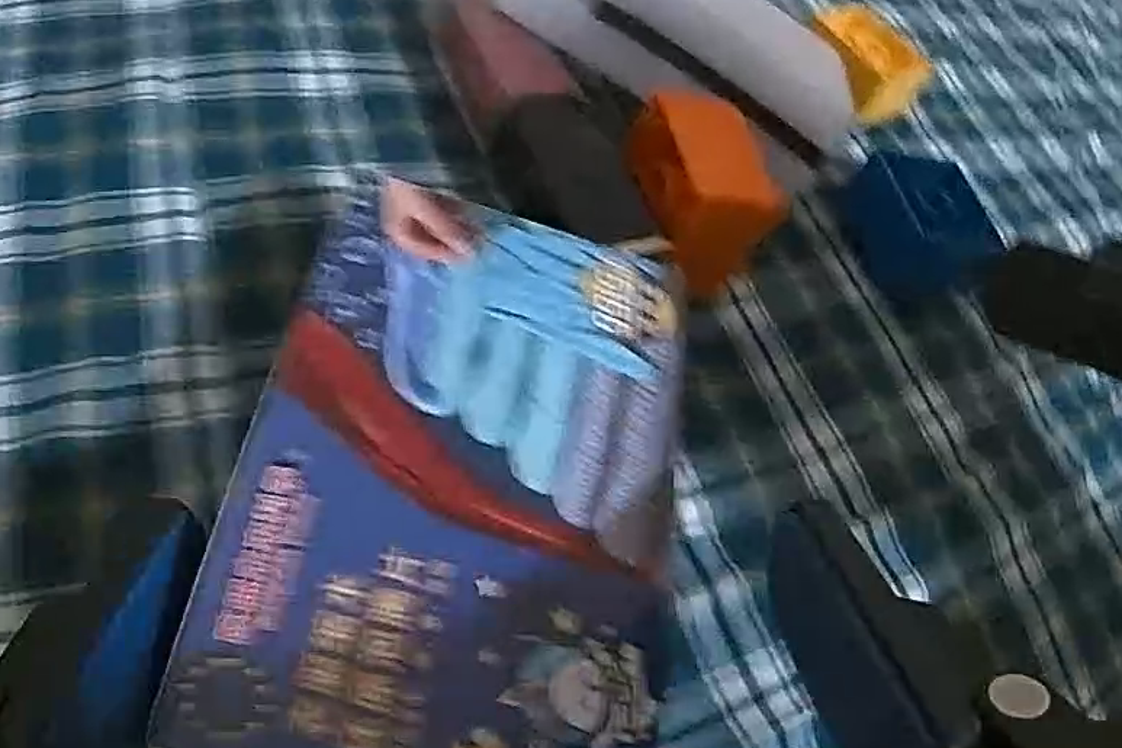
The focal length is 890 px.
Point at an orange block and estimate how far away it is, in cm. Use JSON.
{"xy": [701, 172], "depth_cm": 16.4}
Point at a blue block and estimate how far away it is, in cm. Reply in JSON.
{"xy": [919, 230], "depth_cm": 18.7}
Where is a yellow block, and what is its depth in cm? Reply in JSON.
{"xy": [887, 73], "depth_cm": 24.0}
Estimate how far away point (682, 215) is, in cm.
16.4
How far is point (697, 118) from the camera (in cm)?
17.5
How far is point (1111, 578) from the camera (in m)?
0.16
